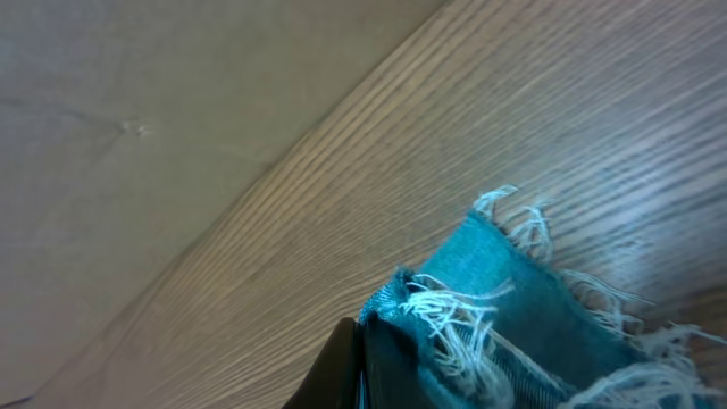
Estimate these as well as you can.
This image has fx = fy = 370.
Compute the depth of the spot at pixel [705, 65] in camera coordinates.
About 152 millimeters from the camera.

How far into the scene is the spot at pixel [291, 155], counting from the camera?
Estimated at 313 millimeters.

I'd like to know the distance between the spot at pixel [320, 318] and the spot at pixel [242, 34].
Around 194 millimeters.

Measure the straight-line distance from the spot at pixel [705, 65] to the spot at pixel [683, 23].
Approximately 22 millimeters.

